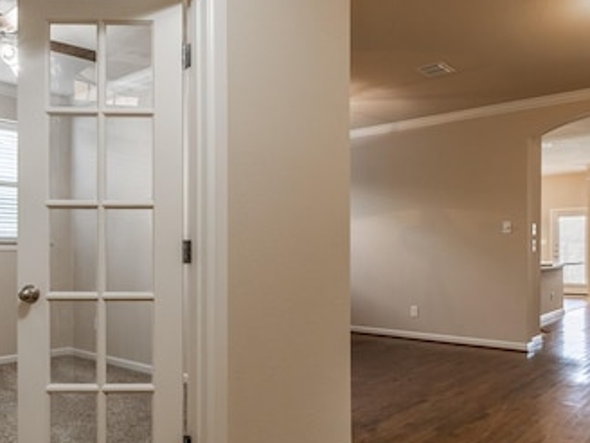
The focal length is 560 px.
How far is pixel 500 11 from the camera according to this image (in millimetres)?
3953

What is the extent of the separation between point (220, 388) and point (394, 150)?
5.40m

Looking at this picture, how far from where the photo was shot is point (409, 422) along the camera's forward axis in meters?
3.44

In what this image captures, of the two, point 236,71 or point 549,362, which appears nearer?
point 236,71

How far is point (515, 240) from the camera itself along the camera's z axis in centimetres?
594

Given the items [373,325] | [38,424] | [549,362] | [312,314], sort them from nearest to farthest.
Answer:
1. [38,424]
2. [312,314]
3. [549,362]
4. [373,325]

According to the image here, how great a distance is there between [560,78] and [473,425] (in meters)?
3.49

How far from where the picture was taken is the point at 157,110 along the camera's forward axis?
2092 millimetres

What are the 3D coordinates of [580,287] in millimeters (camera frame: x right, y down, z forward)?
(6033, 1427, 11943)

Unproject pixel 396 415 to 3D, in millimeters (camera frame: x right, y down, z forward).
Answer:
(669, 1281, 3593)

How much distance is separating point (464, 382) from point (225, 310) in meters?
3.10

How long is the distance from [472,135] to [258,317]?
4.86 m

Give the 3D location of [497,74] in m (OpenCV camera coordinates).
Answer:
(1.81, -1.29, 5.23)

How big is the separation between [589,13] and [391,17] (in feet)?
4.32

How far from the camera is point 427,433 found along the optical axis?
10.6 feet

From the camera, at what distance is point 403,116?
21.9ft

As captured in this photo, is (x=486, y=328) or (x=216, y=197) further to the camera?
(x=486, y=328)

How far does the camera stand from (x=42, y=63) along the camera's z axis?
2055 millimetres

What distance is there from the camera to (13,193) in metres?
5.44

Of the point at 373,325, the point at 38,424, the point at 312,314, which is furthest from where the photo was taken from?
the point at 373,325

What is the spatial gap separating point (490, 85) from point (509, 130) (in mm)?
786

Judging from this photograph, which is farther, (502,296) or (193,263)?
(502,296)

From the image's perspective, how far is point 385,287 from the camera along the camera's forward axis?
691cm
